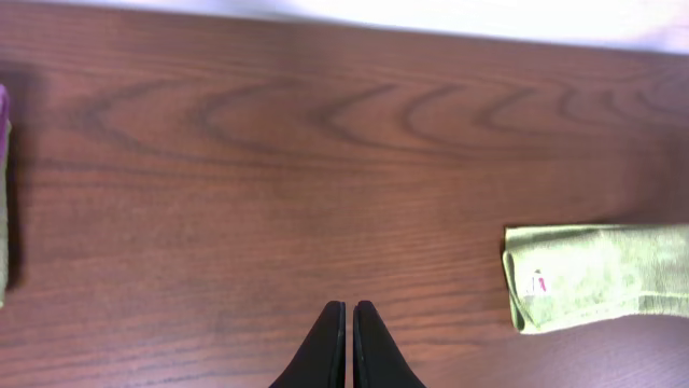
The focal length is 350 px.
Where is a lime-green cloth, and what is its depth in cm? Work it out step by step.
Location: (592, 273)
Edge pixels: (595, 225), (598, 320)
Size in pixels = sqrt((598 - 595)^2 + (320 - 225)^2) = 95 px
Actual size: about 11.4 cm
Distance = focal length * actual size / size in pixels = 350 * 11.4 / 95 = 42.0 cm
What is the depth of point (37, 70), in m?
0.273
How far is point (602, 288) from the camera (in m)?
0.413
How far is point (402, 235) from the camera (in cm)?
35.2
